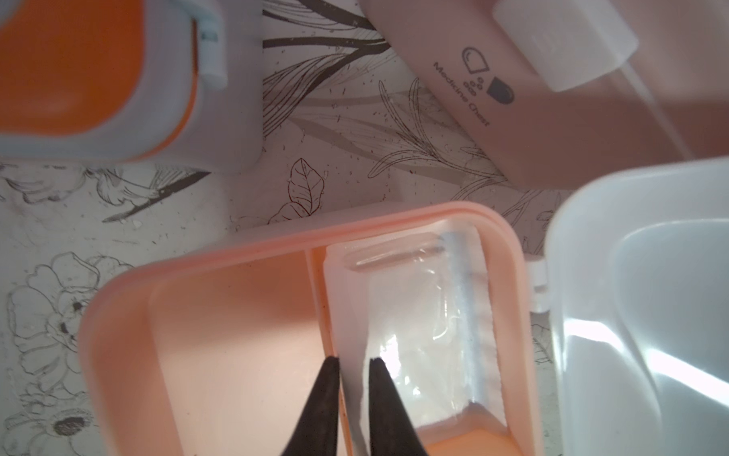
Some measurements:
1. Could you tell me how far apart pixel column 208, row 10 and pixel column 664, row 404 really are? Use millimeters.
Roughly 222 millimeters
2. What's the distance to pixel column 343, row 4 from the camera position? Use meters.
Roughly 0.204 meters
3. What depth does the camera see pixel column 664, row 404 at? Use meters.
Roughly 0.122 meters
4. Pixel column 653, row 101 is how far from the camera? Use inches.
Roughly 4.1 inches
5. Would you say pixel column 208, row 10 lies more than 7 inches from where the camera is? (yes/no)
No
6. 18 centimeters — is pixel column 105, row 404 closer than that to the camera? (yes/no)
Yes
